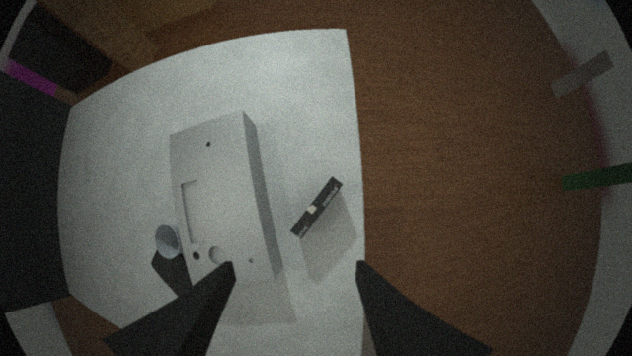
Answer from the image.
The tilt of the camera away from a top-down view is 7°.
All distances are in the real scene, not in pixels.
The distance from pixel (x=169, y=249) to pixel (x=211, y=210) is 0.126 meters.
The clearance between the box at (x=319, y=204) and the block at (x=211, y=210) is 0.031 meters.
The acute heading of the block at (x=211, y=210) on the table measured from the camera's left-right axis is 78°.
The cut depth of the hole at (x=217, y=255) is 0.007 meters.
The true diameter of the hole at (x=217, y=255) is 0.025 meters.
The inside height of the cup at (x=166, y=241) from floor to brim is 0.051 meters.
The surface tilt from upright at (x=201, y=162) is 90°.
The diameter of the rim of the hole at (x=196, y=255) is 0.013 meters.
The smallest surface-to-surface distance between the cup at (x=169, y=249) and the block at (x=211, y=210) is 0.010 meters.
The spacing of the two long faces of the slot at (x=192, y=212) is 0.028 meters.
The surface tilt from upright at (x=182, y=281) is 90°.
